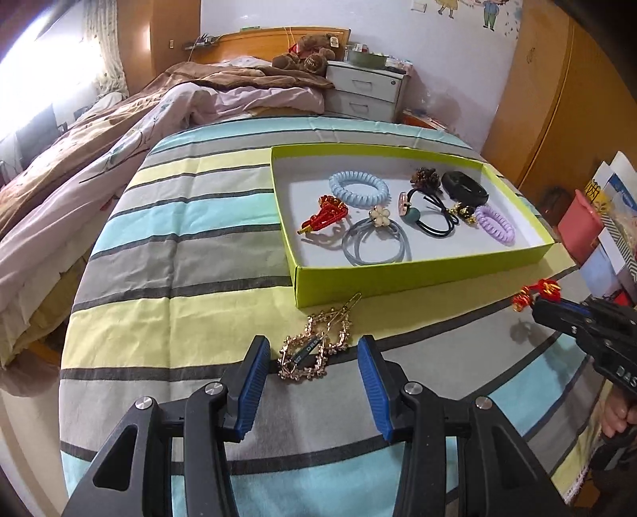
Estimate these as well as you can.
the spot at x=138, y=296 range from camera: 0.127 m
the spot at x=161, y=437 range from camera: 0.056 m
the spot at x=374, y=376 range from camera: 0.086 m
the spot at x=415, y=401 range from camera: 0.069 m
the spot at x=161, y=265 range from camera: 0.144 m
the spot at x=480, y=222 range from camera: 0.207 m
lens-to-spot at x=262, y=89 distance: 0.771 m
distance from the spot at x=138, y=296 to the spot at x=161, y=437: 0.103 m
